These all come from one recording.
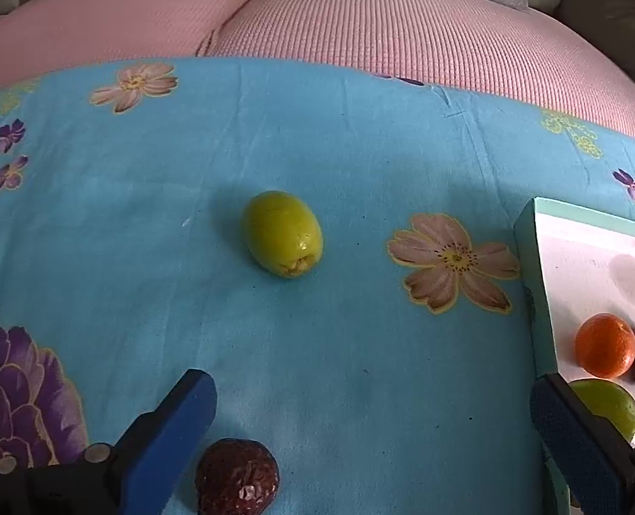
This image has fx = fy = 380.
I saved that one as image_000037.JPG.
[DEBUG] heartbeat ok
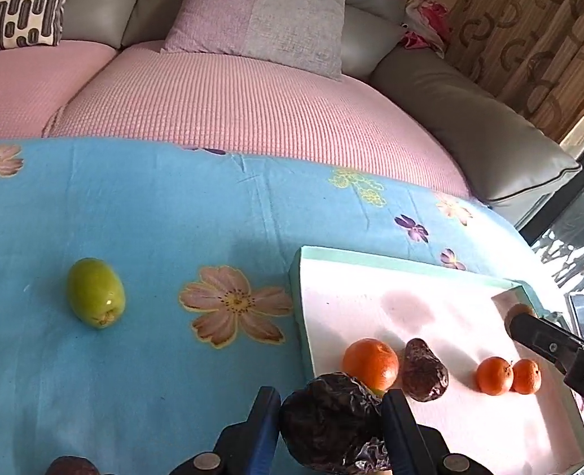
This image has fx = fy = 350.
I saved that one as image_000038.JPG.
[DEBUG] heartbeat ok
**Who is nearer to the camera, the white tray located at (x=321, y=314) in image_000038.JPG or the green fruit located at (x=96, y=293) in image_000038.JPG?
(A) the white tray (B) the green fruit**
B

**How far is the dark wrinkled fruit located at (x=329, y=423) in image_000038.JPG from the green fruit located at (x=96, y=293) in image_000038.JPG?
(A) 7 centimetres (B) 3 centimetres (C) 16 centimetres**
C

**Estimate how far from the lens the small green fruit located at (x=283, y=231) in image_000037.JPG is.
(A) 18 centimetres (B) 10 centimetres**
A

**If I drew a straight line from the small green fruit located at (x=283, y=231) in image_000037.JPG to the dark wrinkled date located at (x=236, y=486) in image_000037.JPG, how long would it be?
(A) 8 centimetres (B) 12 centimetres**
B

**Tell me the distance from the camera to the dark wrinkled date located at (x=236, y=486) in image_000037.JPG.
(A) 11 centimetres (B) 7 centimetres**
A

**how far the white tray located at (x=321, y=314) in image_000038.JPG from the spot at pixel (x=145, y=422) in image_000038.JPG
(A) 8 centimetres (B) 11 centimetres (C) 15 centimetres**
C

